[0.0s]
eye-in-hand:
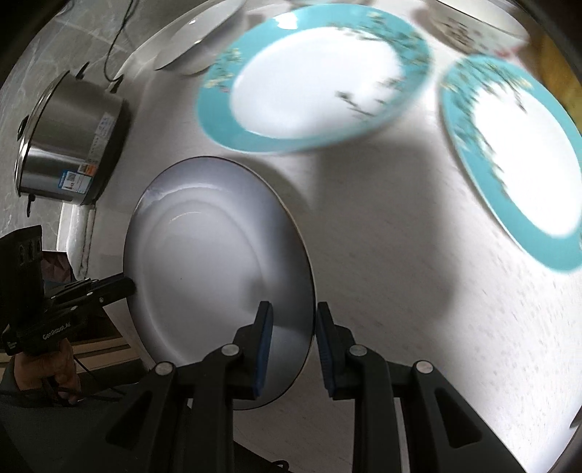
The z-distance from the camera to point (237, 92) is 7.3 in.
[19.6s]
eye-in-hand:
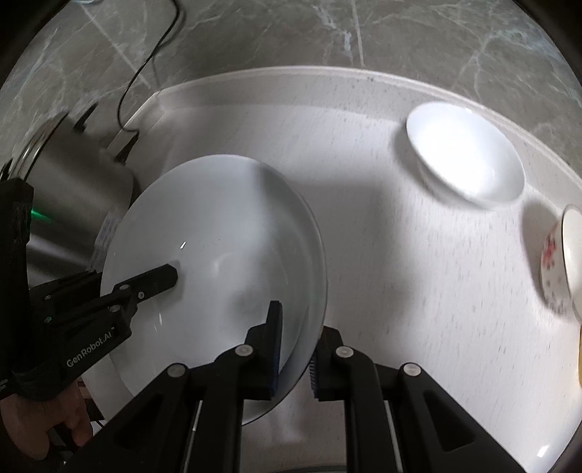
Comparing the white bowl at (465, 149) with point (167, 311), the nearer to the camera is point (167, 311).
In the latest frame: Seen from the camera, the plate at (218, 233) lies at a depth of 6.2 in.
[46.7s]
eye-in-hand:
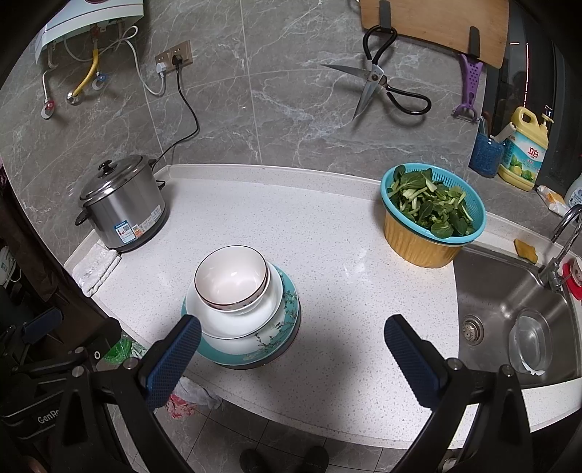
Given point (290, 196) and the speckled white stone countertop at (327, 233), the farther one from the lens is point (290, 196).
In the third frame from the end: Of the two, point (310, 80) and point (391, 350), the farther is point (310, 80).
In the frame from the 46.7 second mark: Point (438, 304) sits 15.3 in from the camera.
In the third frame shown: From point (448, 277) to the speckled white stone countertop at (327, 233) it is 12.7 in.
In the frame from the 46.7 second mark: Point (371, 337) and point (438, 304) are 6.9 in apart.
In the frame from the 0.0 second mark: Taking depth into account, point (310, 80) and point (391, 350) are 8.9 in apart.
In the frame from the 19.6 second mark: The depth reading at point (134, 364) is 4.5 in.
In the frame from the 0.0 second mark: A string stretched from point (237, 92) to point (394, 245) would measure 8.2 in.
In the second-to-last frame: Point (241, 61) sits 9.4 in from the camera.
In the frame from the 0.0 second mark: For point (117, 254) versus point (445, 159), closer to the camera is point (445, 159).
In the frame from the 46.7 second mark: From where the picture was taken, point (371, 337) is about 14.3 in away.
